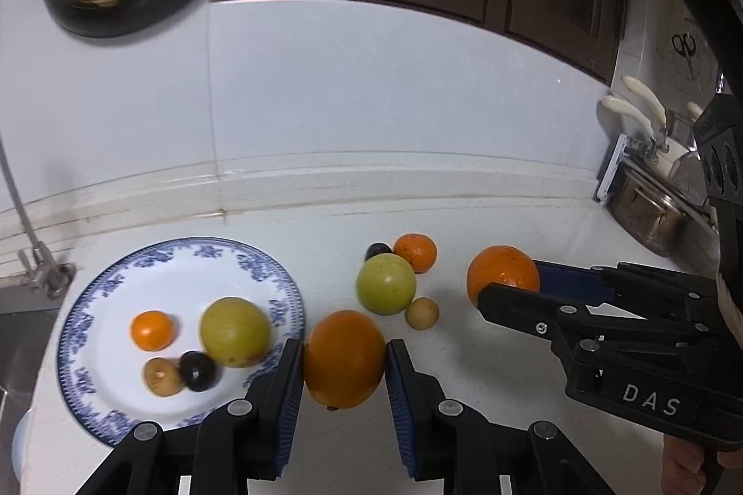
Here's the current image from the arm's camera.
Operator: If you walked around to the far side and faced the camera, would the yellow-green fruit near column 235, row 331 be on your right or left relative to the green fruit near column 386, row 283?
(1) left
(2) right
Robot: 2
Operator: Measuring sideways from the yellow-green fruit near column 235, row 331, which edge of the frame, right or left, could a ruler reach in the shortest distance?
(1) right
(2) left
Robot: 2
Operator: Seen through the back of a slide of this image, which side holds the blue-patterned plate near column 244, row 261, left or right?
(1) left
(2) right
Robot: 2
